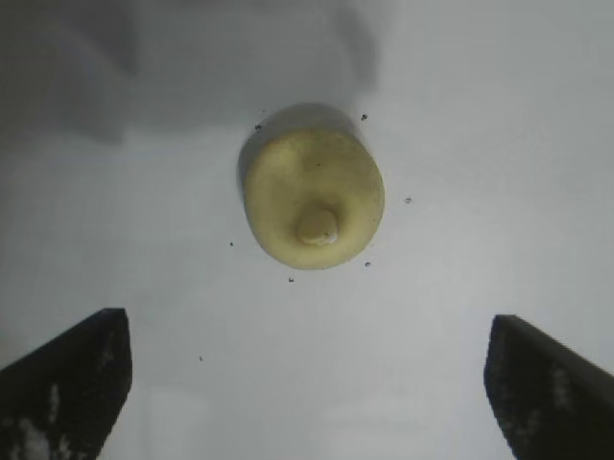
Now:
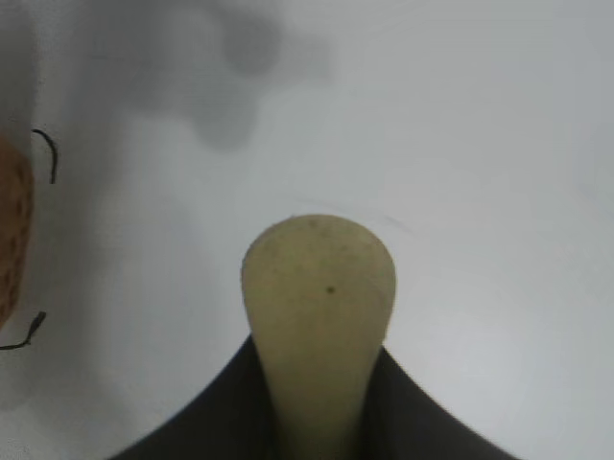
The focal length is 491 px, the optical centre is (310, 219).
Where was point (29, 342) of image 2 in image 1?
out of view
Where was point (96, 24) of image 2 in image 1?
out of view
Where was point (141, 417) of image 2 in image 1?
[24, 252]
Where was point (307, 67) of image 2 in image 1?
out of view
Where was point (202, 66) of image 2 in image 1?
out of view
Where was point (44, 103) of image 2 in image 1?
out of view
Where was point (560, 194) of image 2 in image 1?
out of view
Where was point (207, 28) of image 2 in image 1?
out of view
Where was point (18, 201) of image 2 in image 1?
out of view
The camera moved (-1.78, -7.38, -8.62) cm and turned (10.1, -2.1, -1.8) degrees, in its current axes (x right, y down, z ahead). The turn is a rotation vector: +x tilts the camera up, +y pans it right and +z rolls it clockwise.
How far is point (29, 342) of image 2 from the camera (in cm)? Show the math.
Same point in image 1: out of view, so can't triangulate
Estimated depth ≈ 31.6 cm
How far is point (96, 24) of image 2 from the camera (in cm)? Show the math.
Same point in image 1: out of view, so can't triangulate
Estimated depth ≈ 30.4 cm
